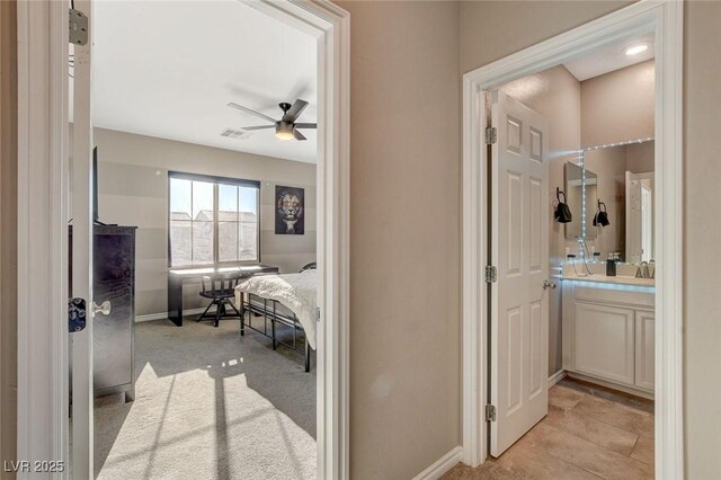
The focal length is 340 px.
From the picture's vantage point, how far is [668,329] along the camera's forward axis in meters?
1.27

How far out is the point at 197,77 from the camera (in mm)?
3174

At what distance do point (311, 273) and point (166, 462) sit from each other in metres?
2.80

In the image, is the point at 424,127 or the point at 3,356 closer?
the point at 3,356

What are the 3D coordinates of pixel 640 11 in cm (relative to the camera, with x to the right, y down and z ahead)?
(111, -91, 134)

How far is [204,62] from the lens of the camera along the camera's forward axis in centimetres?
291

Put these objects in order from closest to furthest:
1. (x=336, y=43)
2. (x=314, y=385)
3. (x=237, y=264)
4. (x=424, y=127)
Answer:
(x=336, y=43)
(x=424, y=127)
(x=314, y=385)
(x=237, y=264)

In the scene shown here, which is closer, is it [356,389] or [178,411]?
[356,389]

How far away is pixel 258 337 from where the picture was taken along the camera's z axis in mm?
4277

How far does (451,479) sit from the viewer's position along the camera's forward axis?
1814 mm

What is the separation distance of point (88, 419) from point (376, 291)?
3.49 ft

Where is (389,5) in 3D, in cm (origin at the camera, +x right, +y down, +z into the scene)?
(14, -112, 160)

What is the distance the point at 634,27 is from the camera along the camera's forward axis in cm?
140

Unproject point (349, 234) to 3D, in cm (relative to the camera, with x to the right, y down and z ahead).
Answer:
(-5, -2, 144)

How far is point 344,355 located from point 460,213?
1076 millimetres

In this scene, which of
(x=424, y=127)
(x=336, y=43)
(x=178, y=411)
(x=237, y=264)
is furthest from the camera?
(x=237, y=264)

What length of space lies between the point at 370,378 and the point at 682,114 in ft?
5.27

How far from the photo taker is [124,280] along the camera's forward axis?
7.96 ft

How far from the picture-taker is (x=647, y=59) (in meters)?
2.87

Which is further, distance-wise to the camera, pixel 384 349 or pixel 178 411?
pixel 178 411

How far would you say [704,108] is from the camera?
1.21m

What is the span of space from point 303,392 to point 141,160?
169 inches

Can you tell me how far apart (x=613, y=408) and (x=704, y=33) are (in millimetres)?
2546
